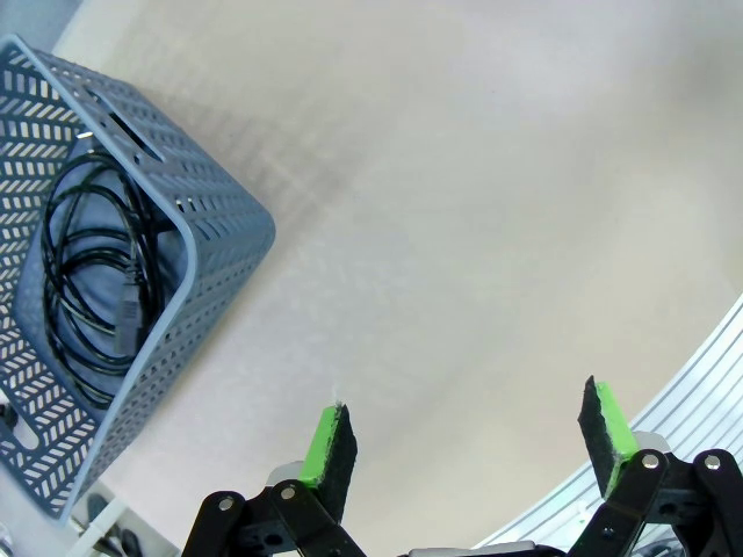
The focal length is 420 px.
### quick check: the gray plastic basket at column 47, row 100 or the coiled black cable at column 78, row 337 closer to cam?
The gray plastic basket

